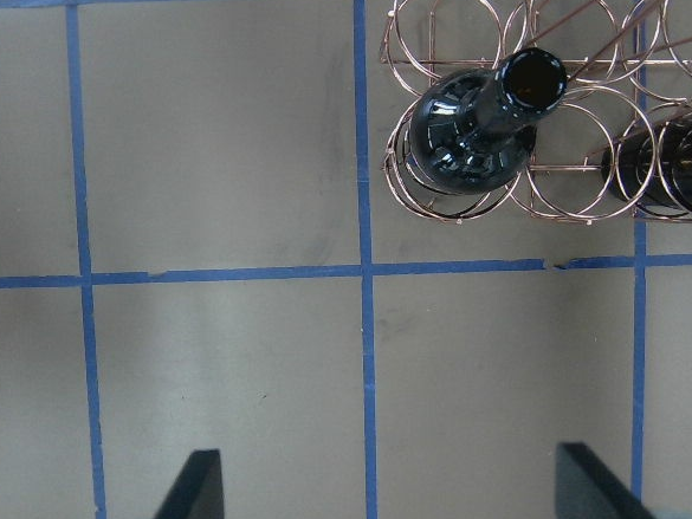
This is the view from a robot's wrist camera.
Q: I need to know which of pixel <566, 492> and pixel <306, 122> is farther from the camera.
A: Pixel <306, 122>
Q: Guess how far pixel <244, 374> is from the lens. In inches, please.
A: About 19.0 inches
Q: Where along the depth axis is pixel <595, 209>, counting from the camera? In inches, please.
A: About 18.4 inches
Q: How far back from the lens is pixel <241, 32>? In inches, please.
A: About 18.0 inches
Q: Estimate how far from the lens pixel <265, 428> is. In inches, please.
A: About 19.2 inches
